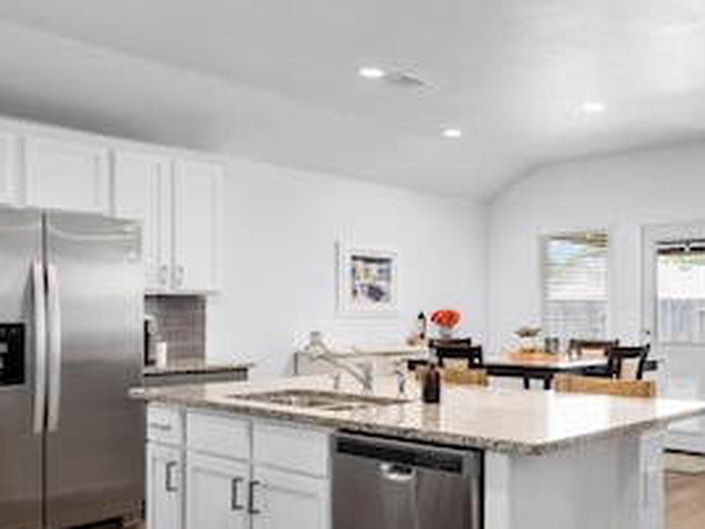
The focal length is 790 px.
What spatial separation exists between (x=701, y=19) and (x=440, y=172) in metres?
3.81

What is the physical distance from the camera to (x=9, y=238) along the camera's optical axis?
4450 millimetres

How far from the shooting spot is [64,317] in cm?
464

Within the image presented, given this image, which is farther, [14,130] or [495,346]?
[495,346]

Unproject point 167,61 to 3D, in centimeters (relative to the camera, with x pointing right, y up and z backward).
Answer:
(-100, 115, -500)

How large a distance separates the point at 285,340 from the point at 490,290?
2.48m

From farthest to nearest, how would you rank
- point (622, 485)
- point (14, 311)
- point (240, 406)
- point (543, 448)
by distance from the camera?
1. point (14, 311)
2. point (240, 406)
3. point (622, 485)
4. point (543, 448)

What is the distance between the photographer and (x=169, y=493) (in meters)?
3.37

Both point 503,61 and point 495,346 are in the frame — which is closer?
point 503,61

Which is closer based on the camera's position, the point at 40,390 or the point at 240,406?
the point at 240,406

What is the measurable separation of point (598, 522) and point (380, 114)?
164 inches

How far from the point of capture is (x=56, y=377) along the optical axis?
4.55 meters

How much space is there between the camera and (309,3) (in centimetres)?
394

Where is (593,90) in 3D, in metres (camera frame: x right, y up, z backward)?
(1.59, 1.14, -5.07)

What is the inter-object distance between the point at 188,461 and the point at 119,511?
1739 mm

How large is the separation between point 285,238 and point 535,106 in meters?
2.36

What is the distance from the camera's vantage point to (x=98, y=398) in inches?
186

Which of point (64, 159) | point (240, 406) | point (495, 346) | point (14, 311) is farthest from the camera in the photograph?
point (495, 346)

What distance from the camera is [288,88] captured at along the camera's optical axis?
5.43m

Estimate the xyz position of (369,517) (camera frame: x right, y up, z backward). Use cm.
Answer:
(6, -78, -241)

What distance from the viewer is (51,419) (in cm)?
455

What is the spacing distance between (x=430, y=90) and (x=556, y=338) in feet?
9.48

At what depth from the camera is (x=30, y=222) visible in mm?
4538
